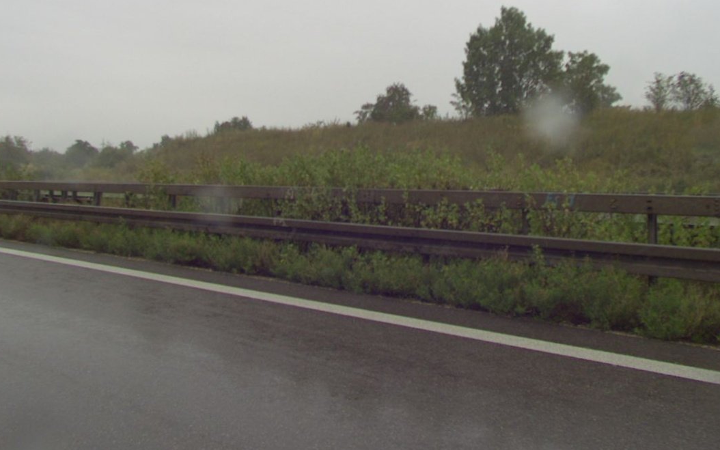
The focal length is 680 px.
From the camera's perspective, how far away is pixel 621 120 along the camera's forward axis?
123 ft

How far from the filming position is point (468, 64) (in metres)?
57.2

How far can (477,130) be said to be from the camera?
42.4m

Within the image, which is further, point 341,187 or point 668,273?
point 341,187

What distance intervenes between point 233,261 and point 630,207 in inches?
210

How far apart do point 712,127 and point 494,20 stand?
28.6 m

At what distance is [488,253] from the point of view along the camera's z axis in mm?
7401

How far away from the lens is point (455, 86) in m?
59.2

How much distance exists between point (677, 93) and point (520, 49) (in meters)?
19.8

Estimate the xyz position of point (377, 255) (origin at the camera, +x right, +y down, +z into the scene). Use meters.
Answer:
(0.21, 0.35, 8.56)

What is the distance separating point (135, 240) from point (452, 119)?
1429 inches

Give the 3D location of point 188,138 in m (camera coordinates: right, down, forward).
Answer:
(-16.24, -7.94, 63.77)

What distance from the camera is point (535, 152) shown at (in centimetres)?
3674

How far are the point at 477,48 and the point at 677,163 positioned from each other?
28.9m

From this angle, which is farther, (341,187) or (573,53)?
(573,53)

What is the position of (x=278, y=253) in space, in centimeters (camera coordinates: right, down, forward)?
(-111, 38, 932)

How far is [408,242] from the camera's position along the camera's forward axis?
8.11 metres

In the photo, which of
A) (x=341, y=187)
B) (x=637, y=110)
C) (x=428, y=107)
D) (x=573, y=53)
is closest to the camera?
(x=341, y=187)

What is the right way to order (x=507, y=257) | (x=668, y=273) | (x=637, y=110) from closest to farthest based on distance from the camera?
1. (x=668, y=273)
2. (x=507, y=257)
3. (x=637, y=110)

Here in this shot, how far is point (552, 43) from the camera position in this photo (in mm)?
56678

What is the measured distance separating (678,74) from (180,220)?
34967 mm

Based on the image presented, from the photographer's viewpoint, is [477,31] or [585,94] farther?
[477,31]

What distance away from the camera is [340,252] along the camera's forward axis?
9203mm
